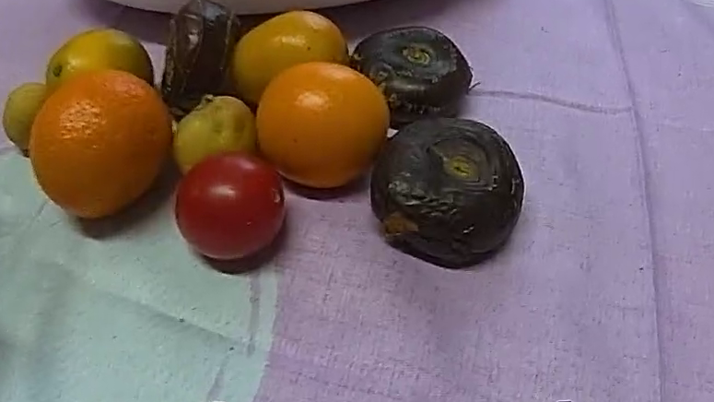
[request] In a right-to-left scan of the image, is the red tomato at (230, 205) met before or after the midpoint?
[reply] after
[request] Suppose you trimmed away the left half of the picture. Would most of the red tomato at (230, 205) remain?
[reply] no
